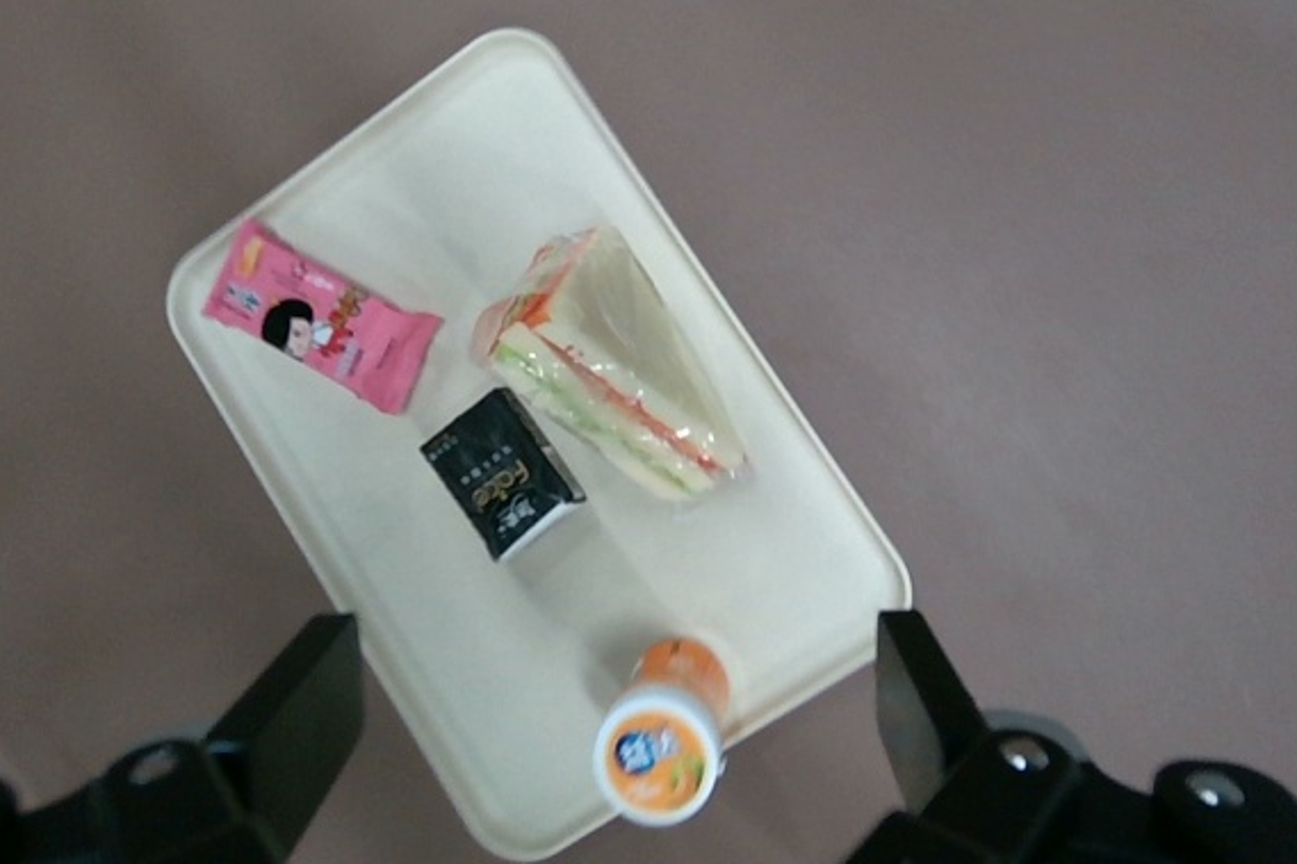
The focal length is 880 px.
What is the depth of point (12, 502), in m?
0.509
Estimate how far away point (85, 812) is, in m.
0.091
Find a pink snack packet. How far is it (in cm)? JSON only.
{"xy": [279, 295], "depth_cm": 45.1}
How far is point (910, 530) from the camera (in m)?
0.443
